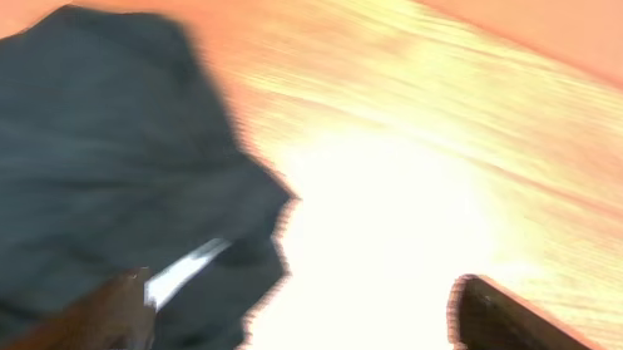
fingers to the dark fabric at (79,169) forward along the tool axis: 0.233m.
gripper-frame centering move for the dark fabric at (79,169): 0.194m to the left; 0.102m down.
